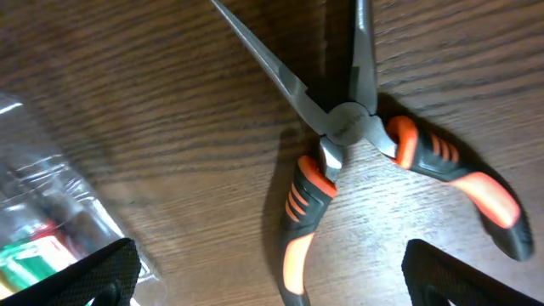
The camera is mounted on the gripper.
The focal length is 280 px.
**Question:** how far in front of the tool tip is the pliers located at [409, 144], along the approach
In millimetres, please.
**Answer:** around 17 millimetres

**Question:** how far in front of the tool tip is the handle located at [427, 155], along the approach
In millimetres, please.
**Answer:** around 16 millimetres

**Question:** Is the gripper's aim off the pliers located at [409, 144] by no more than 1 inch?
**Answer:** no

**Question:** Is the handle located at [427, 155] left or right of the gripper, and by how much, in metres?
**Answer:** 0.056 metres to the right

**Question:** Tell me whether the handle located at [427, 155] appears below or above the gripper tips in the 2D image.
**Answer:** above

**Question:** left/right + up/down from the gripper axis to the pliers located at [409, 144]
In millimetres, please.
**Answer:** 49 millimetres to the right; 34 millimetres up

